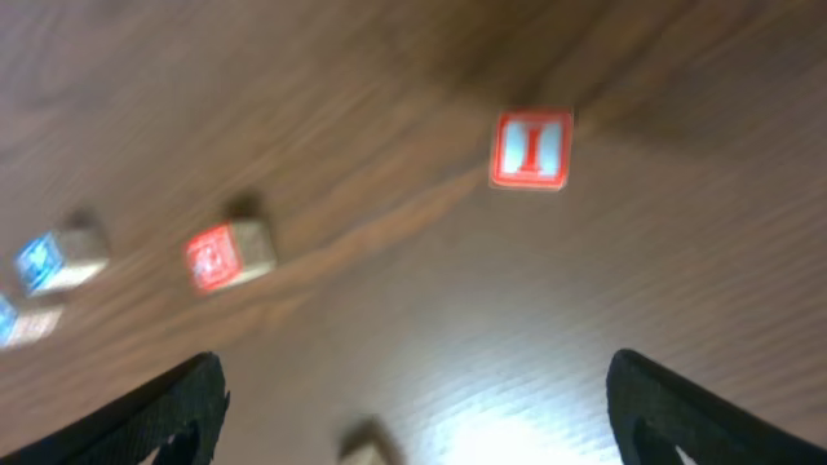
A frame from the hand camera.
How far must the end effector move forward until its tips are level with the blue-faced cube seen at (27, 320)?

Still 17.6 cm.

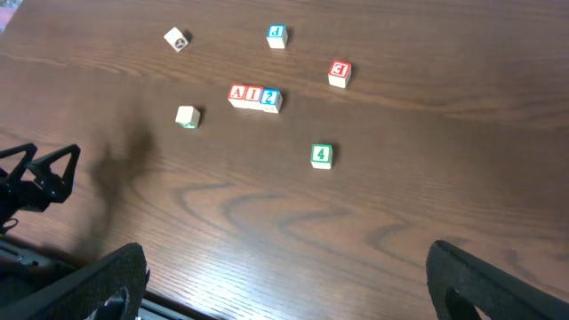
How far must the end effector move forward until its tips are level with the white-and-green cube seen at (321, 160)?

Still 32.6 cm.

